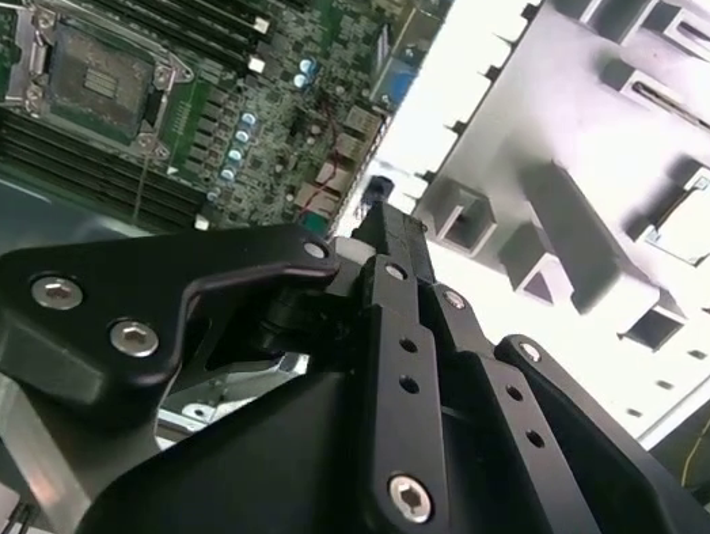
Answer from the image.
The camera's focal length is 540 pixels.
<question>distance camera the point at (625, 116)
(1) 19.9 cm
(2) 58.8 cm
(3) 34.2 cm</question>
<answer>3</answer>
<question>how much behind the point at (600, 511) is the point at (360, 180)
(1) 19.2 cm
(2) 10.4 cm</question>
<answer>2</answer>
<question>Which sits closer to the camera, the point at (674, 487) or the point at (353, 497), in this frame?
(1) the point at (353, 497)
(2) the point at (674, 487)</question>
<answer>1</answer>
